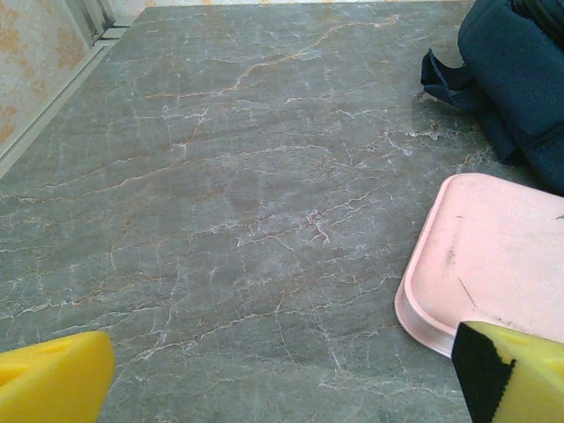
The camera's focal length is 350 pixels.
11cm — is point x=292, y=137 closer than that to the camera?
nope
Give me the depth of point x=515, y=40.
~19.2cm
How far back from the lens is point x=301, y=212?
~20.4cm
